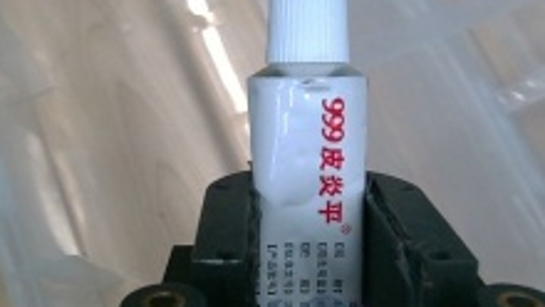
### Where in the image can you see a white ointment tube? If something is missing from the image, reply 'None'.
(305,134)

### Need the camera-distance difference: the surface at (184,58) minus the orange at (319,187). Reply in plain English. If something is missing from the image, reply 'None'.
None

